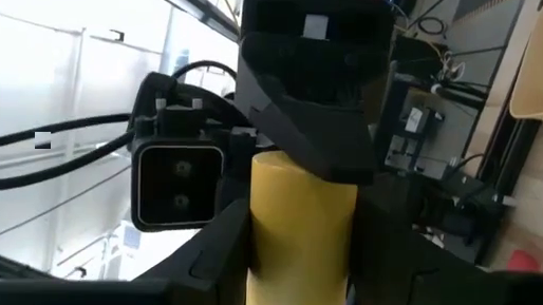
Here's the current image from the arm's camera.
Input: distance camera the surface at (62,260)
(Unit: feet)
Output: about 10.1 feet
Input: Where along the depth axis is the surface at (52,189), counting from the camera, in feet?
Output: about 9.1 feet
Input: Camera-to-surface at (30,120) range, in feet?
Output: about 8.1 feet
Input: If I'm looking through this camera, how far away is the surface at (435,35), in feet?
Output: about 12.6 feet
Input: How far into the scene is the surface at (117,208), counting from the camera, in feet?
Output: about 12.1 feet
Input: At what distance from the camera does the surface at (89,74) appear, in feet?
Output: about 9.5 feet
Input: Find the real distance, not the image one, between the surface at (230,143) and the surface at (89,74). (Unit: feet)
Output: about 10.6 feet
Input: Range to the surface at (230,143), in feet?
Output: about 0.6 feet
